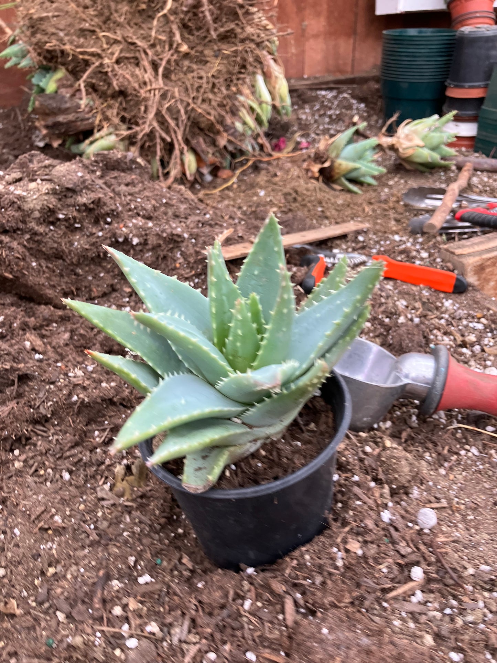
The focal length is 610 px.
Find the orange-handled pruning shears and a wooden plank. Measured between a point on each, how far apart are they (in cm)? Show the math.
Orange-handled pruning shears: at (389, 272), depth: about 73.1 cm
Wooden plank: at (298, 238), depth: about 77.0 cm
Difference in the image plane: about 11.6 cm
Depth difference = 77.0 - 73.1 = 3.9 cm
Straight-line distance = sqrt(difference in the image plane^2 + depth difference^2) = sqrt(11.6^2 + 3.9^2) = 12.2 cm
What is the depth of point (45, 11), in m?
0.90
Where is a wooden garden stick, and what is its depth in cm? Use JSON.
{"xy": [448, 200], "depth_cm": 84.4}
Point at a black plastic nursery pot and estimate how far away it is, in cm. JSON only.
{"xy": [264, 504], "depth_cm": 42.7}
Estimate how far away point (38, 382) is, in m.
0.56
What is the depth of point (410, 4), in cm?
116.6
